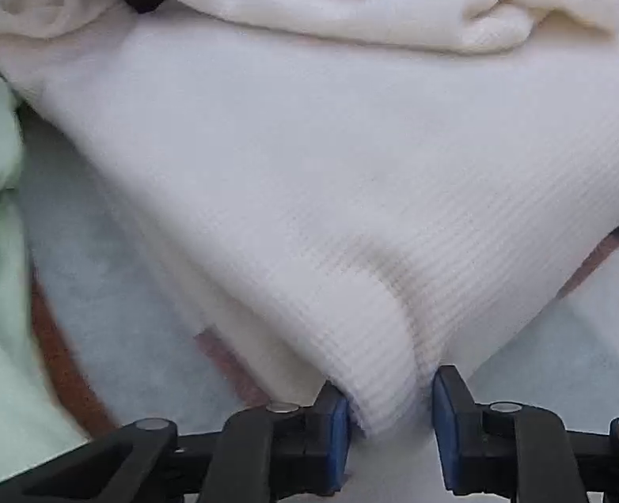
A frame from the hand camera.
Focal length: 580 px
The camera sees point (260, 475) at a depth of 8 cm.
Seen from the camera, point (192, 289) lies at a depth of 20 cm.
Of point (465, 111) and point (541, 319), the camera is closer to point (465, 111).
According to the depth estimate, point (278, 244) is 14 cm from the camera.
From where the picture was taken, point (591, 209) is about 18 cm away.
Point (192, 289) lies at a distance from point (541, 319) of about 13 cm.
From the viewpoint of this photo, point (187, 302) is 20 cm away.
